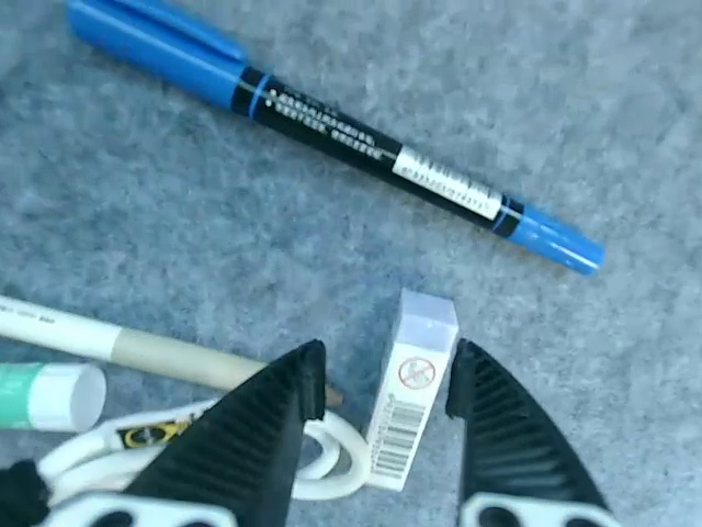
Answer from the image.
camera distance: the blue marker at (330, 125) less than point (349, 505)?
Yes.

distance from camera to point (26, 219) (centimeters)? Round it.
~14 centimetres.

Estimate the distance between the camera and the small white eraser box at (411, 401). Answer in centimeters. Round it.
~14 centimetres.

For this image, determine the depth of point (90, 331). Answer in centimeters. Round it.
~14 centimetres.

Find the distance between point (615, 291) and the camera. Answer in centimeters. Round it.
~14 centimetres.

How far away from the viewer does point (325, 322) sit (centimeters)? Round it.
~15 centimetres.

